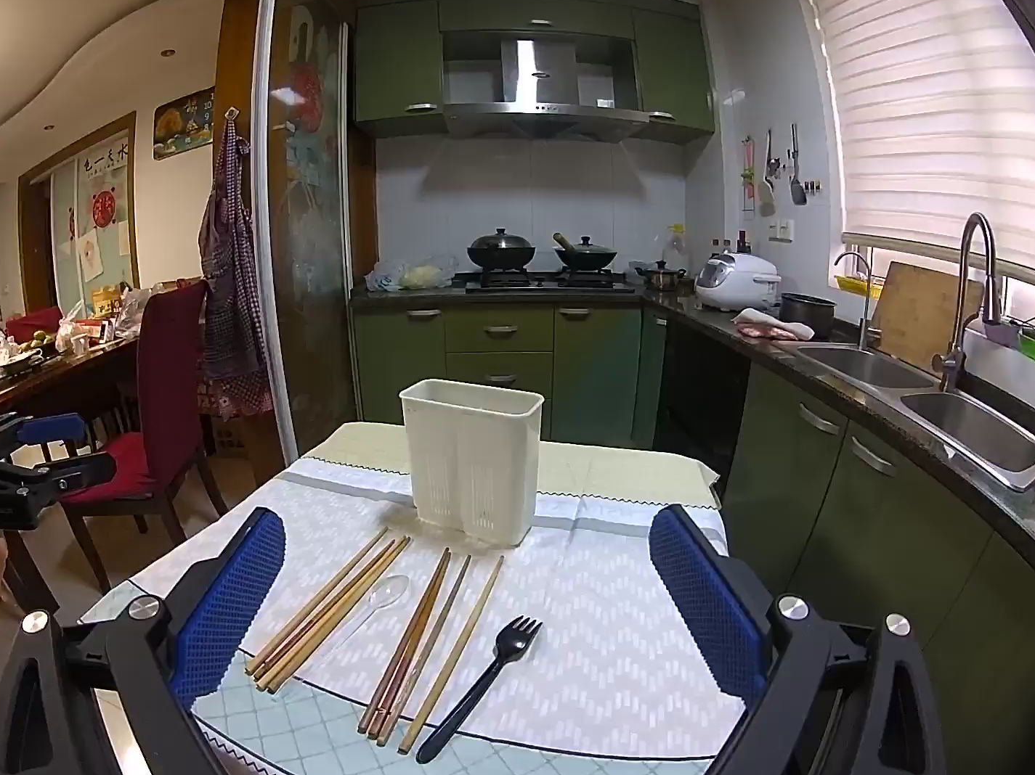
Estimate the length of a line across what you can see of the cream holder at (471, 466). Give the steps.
Physical span ≈ 17.0 cm
Edge pixels: (462, 533), (472, 383)
Apparent span = √((472 - 462)² + (533 - 383)²) = 150 px
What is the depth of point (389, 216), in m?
2.309
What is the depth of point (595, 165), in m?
2.163
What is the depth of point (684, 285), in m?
2.117
